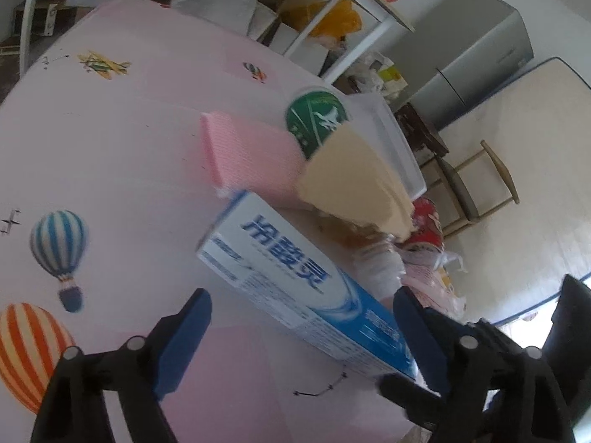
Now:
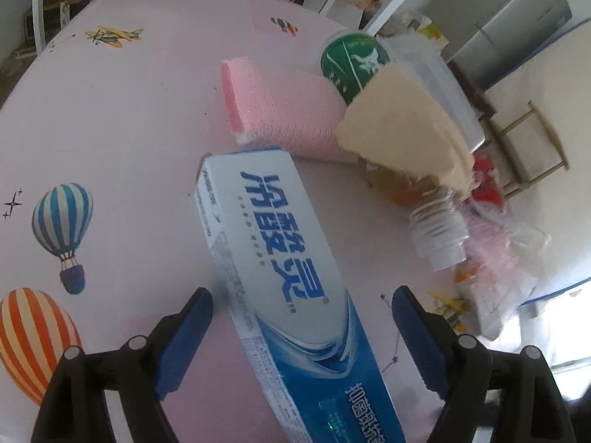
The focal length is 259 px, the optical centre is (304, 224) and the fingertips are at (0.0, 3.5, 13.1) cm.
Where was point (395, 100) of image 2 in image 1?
[346, 158]
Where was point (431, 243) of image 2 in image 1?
[373, 278]
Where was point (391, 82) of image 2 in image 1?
[345, 141]
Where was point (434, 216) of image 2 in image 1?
[375, 256]
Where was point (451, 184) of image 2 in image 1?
[390, 230]
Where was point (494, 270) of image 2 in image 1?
[433, 299]
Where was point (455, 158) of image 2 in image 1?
[394, 207]
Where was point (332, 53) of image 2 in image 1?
[297, 108]
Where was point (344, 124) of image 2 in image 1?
[303, 179]
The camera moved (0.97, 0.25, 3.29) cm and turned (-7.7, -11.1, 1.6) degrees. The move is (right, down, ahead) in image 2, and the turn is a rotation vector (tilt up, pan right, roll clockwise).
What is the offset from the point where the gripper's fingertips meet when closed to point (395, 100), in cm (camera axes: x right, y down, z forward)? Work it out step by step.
Same point in image 1: (346, 158)
Lens distortion: too large to triangulate
Estimated depth: about 16.0 cm
Right of the camera: about 6.4 cm
Down from the camera: about -8.7 cm
From the fingertips = (right, down, depth) - fingertips = (6.4, -8.7, 16.0) - (0.0, 3.5, 13.1) = (6.4, -12.2, 2.9) cm
Between the fingers? no
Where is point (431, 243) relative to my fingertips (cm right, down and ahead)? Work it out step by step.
Same point in image 1: (373, 278)
Lens distortion: small
Corrected for the turn = (373, 278) rotated by (7.7, 11.1, -1.6) degrees = (430, 242)
Shift in x = 430 - 431 = -1 px, too small to triangulate
Estimated depth: about 15.1 cm
Right of the camera: about 8.2 cm
Down from the camera: about 1.2 cm
From the fingertips = (right, down, depth) - fingertips = (8.2, 1.2, 15.1) - (0.0, 3.5, 13.1) = (8.2, -2.3, 2.0) cm
Between the fingers? no
